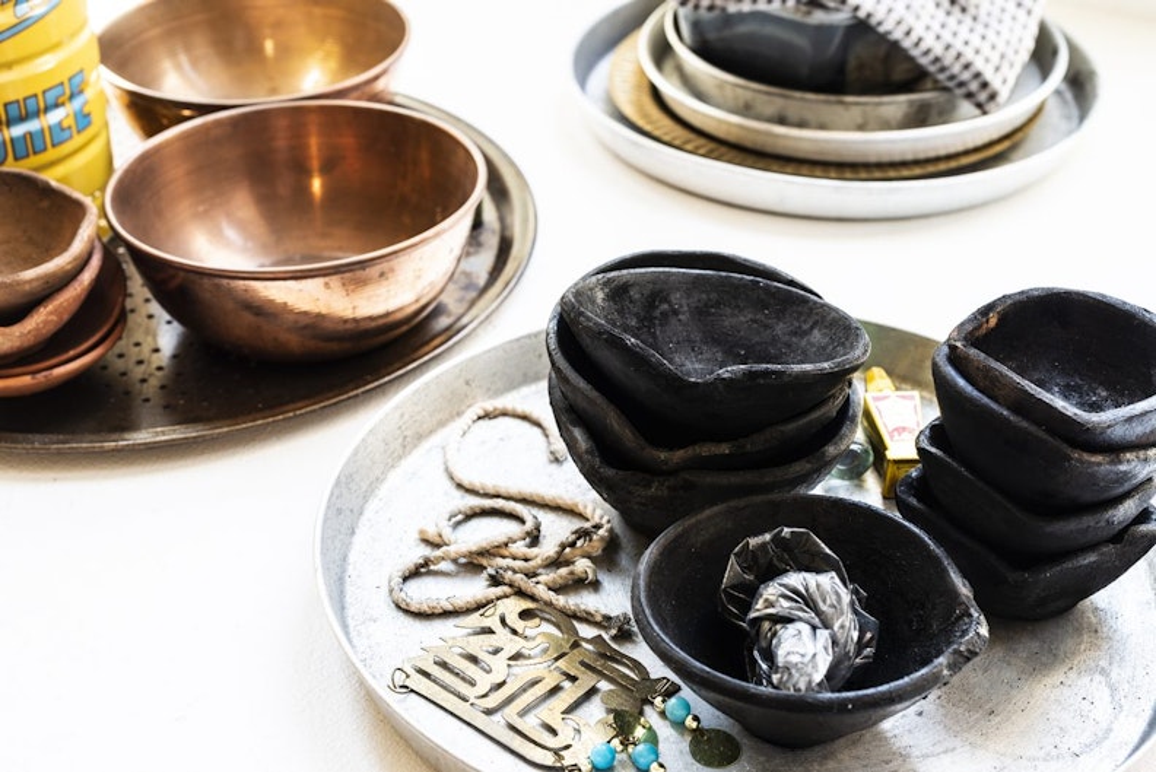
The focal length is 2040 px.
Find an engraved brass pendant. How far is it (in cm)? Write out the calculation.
Pixel: (533, 683)
Endpoints: (407, 660), (673, 692)
Apparent span = √((673 - 407)² + (692 - 660)²) = 268 px
Physical span ≈ 9.4 cm
Depth = focal length × physical span / apparent span = 2040 × 9.4 / 268 = 71.6 cm
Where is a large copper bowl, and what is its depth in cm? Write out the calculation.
Pixel: (298, 224)
Endpoints: (117, 235), (476, 209)
Apparent span = √((476 - 117)² + (235 - 209)²) = 360 px
Physical span ≈ 17.0 cm
Depth = focal length × physical span / apparent span = 2040 × 17.0 / 360 = 96.3 cm
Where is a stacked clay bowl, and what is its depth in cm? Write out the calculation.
Pixel: (701, 381)
Endpoints: (549, 378), (858, 387)
Apparent span = √((858 - 549)² + (387 - 378)²) = 309 px
Physical span ≈ 11.2 cm
Depth = focal length × physical span / apparent span = 2040 × 11.2 / 309 = 73.9 cm
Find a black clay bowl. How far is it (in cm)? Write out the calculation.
Pixel: (869, 559)
Endpoints: (632, 600), (985, 629)
Apparent span = √((985 - 632)² + (629 - 600)²) = 354 px
Physical span ≈ 12.0 cm
Depth = focal length × physical span / apparent span = 2040 × 12.0 / 354 = 69.2 cm
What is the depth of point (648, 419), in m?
0.739
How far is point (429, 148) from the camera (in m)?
0.975
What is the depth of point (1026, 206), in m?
1.038
